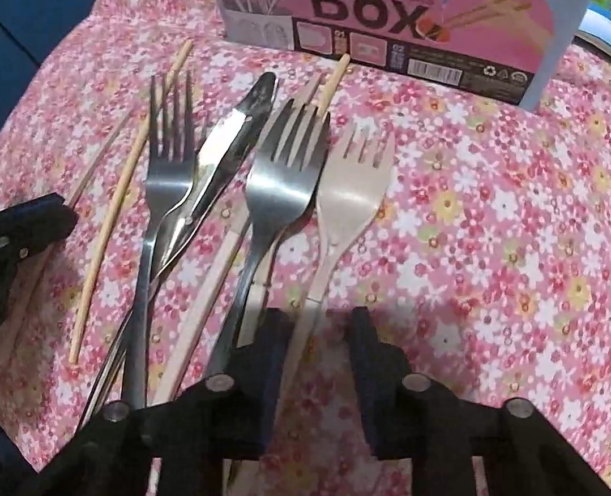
Query: Checking: how far is pixel (x=423, y=154) from my camera right now in centimetres? No need to be exact. Tell me briefly.
Result: I'd estimate 14 cm.
Query: What depth does the camera see pixel (x=119, y=145) at in centimetres? No need to be exact. Tell me briefly.
Result: Depth: 17 cm.
Query: I need the actual distance from pixel (x=388, y=115) to pixel (x=119, y=145), not the on-screen one. In centimetres, please. No need to be exact. Tell me briefly.
Result: approx 14 cm
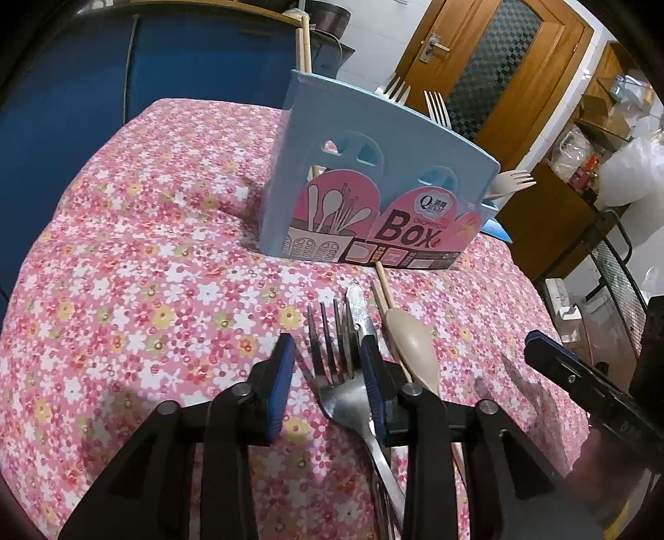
Query: Checking: how far is pixel (x=248, y=364) from my camera right now in centimetres? No need to be exact. Tell me briefly.
Result: I'd estimate 11 cm.
Query: What depth does the camera see pixel (x=467, y=236) at in centimetres? No need to be exact. Tell me briefly.
Result: Depth: 20 cm.
Query: I need the actual distance from pixel (x=242, y=80) to pixel (x=191, y=222), not the on-screen one. In centimetres, please. No need to be exact. Tell me briefly.
Result: approx 67 cm
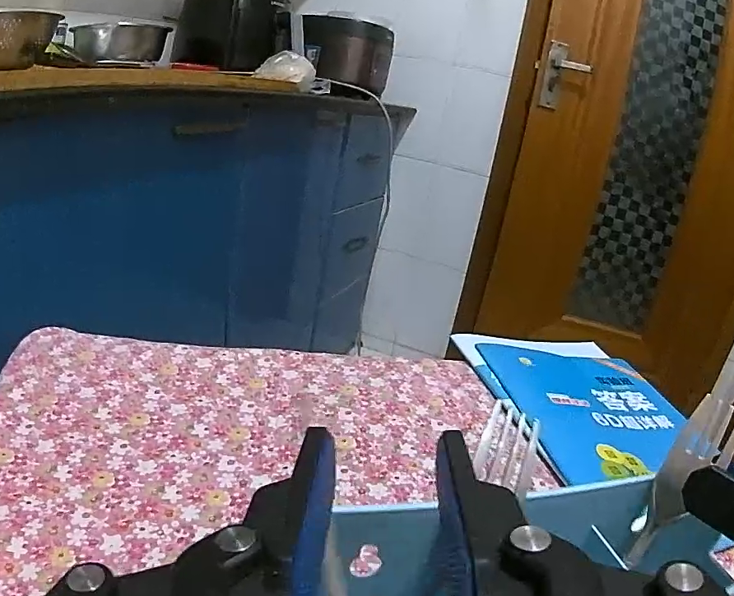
Query: Checking: how far is pixel (x=90, y=177) from my camera right now in centimetres? No need to be exact. Tell me briefly.
Result: I'd estimate 48 cm.
Query: What depth does the camera see pixel (x=185, y=46) at in centimetres? No need to be exact. Tell me briefly.
Result: Depth: 95 cm.
Query: I need the actual distance from pixel (x=610, y=293) to pixel (x=493, y=398), not the on-screen one. In centimetres, please. No need to be exact. Tell me briefly.
Result: approx 108 cm
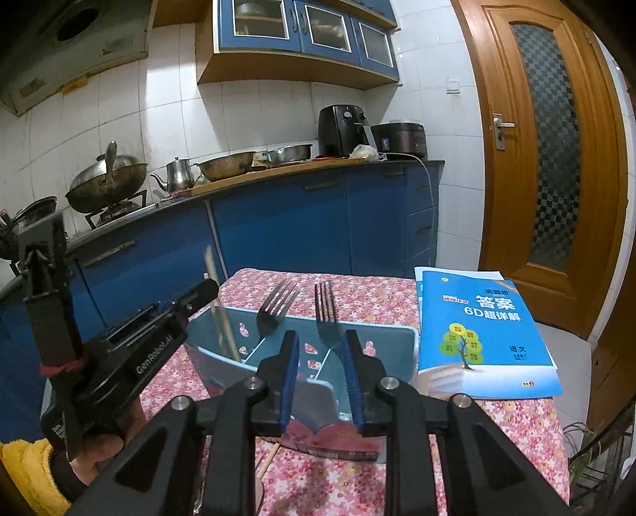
Query: Checking: how far is pixel (x=331, y=146) from my camera right now in centimetres? No need to be exact. Tell me briefly.
Result: I'd estimate 103 cm.
Query: What depth does the camera see pixel (x=112, y=302) at in centimetres? No need to be exact. Tell me briefly.
Result: Depth: 45 cm.
Query: I need the actual distance from pixel (x=331, y=146) to pixel (x=228, y=427), not the on-screen one. In centimetres, please. No need to be exact. Tell me briefly.
Result: approx 118 cm
